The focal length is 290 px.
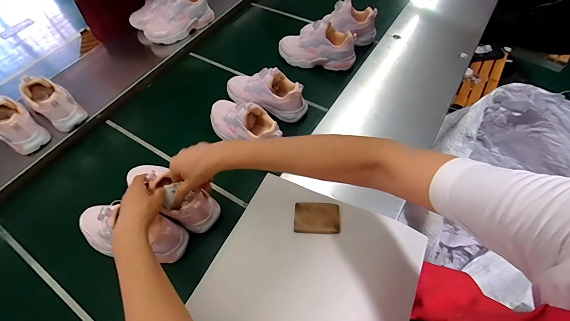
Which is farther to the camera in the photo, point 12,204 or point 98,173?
point 98,173

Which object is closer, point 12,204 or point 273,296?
point 273,296

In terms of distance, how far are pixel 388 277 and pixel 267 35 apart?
903mm

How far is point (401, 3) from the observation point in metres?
1.048

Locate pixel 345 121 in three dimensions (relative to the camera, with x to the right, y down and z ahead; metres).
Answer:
(0.145, -0.094, 0.703)

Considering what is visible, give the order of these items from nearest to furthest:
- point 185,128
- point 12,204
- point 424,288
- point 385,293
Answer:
point 385,293 < point 424,288 < point 12,204 < point 185,128

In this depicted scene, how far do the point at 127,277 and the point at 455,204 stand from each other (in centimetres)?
37.3

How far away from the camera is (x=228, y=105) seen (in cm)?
68.7

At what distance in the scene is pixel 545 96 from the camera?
77.7 cm

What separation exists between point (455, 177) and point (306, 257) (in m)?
0.258

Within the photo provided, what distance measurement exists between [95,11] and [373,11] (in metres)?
0.878

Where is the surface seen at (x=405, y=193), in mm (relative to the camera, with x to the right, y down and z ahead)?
(146, 39, 353)

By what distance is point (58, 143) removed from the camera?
70.4 cm

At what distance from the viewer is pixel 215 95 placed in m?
1.194

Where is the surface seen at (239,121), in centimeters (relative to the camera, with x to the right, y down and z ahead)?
(-9.6, -8.2, 60.7)

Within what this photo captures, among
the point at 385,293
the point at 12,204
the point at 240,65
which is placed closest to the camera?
the point at 385,293

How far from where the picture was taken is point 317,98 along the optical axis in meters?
0.995

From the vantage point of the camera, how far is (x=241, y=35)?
1.074 metres

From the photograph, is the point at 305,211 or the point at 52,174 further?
the point at 52,174

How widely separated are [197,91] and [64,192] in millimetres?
597

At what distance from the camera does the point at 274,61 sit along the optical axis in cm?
109.4

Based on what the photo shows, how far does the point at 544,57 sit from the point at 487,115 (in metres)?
0.508

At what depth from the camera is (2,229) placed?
1.972 ft
